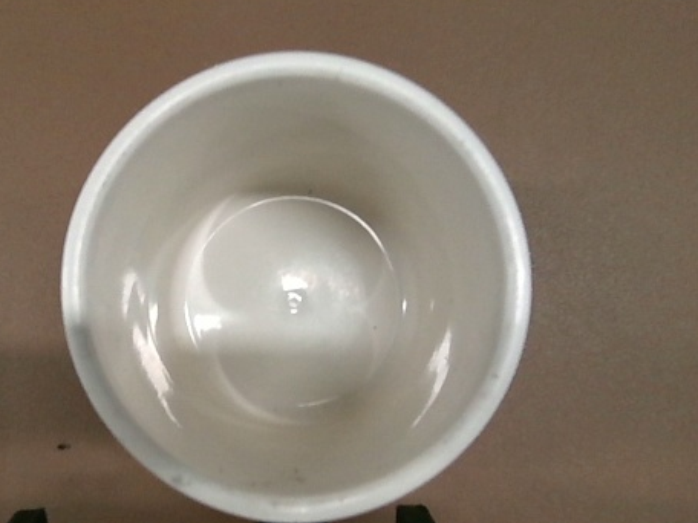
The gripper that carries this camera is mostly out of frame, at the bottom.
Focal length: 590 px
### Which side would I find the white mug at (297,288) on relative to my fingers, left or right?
right

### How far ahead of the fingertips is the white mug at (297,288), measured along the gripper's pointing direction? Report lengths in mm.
46

